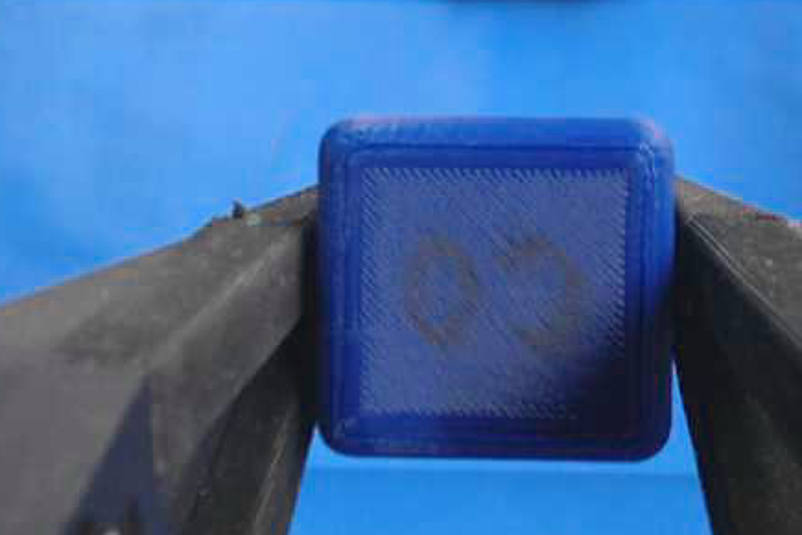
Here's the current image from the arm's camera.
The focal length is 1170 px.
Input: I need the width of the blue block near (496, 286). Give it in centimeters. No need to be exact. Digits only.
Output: 4
